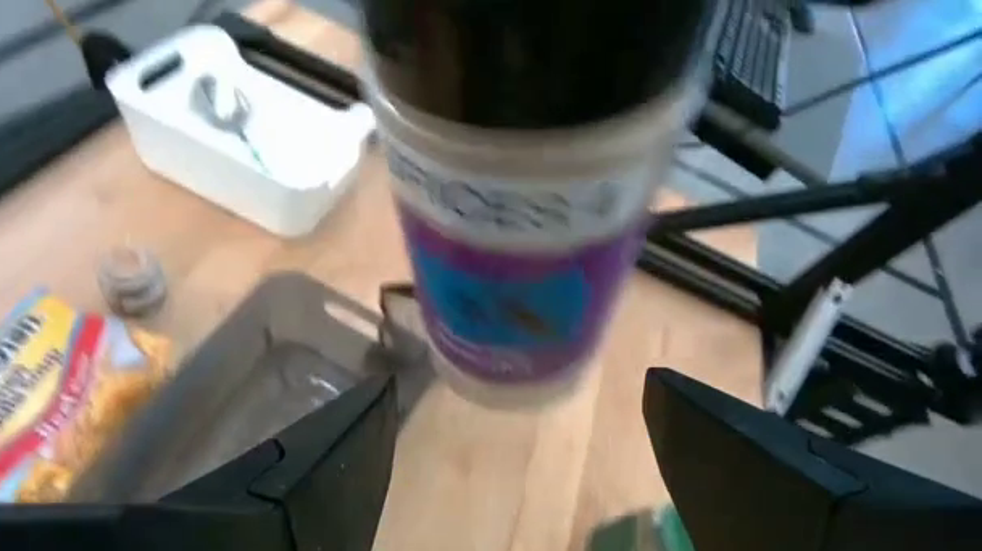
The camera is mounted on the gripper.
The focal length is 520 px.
Operator: Quick one: fingertip distance to the small grey-capped jar at 133,277?
[1] 10 cm [2] 66 cm [3] 19 cm [4] 36 cm
Robot: 4
Operator: How far does the hand need to go straight ahead to be even with the yellow snack bag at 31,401?
[1] 26 cm [2] 11 cm [3] 17 cm
Robot: 3
Operator: Looking at the image, how far left or right of the fingertips is the yellow snack bag?
[1] left: 27 cm [2] right: 27 cm
Robot: 1
Operator: What distance is the spice jar at 524,276 from the robot's fingertips?
[1] 3 cm [2] 2 cm
Robot: 1
Operator: How far vertically does the yellow snack bag sit from the gripper's forward line, in the gripper's own frame?
[1] up: 11 cm [2] down: 11 cm
Robot: 2
